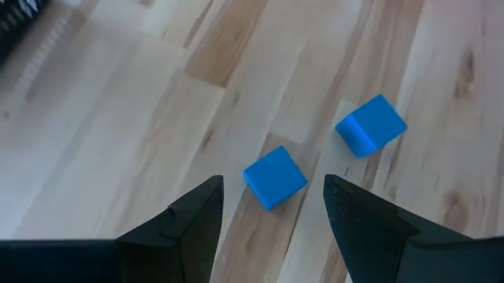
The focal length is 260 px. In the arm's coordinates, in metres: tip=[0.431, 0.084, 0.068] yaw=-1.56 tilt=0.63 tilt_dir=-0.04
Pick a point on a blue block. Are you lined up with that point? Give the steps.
Blue block: pixel (276, 179)
Going straight down, the gripper lands at: (267, 197)
Gap right in the image ≈ 0.005 m
Gap up in the image ≈ 0.011 m
Image right, in the arm's axes = (cos(yaw), sin(yaw)) = (cos(-1.56), sin(-1.56)) = (0.011, -1.000)
Image up, in the arm's axes = (-sin(yaw), cos(yaw)) = (1.000, 0.011)
Move = gap right × image right + gap up × image up = 0.005 × (0.011, -1.000) + 0.011 × (1.000, 0.011) = (0.011, -0.005) m
Goal = tip + move = (0.431, 0.084) + (0.011, -0.005) = (0.442, 0.079) m
Length of the move = √(0.011² + (-0.005)²) = 0.012 m
Lined up (within 0.02 m)? 0.012 < 0.02, so yes
